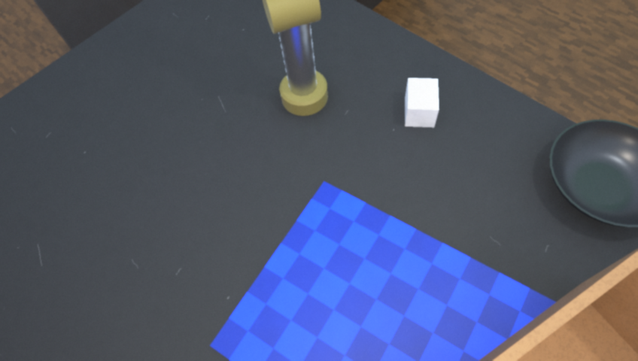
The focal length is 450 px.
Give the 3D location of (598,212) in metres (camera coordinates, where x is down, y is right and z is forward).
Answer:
(0.045, 0.395, 0.632)

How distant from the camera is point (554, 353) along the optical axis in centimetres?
55.4

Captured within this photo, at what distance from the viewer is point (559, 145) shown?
66.2 cm

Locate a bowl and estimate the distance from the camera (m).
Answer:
(599, 170), 0.667 m

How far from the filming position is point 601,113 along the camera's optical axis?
1494mm

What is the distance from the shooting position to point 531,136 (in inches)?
27.86

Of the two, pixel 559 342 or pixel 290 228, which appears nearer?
pixel 559 342

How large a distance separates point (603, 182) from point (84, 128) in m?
0.839

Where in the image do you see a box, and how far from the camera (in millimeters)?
(421,102), 695 millimeters

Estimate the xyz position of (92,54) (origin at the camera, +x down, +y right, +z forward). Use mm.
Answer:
(-243, -438, 864)

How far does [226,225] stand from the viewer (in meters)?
0.671

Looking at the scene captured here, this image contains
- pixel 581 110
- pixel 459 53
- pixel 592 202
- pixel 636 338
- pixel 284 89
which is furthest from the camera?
pixel 459 53

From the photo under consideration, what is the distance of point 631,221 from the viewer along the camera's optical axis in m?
0.608

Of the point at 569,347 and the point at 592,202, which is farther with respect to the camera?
the point at 592,202

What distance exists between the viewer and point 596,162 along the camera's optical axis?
674 mm

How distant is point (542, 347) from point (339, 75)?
0.520 meters

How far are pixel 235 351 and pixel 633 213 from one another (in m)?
0.577

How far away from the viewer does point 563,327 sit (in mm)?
567
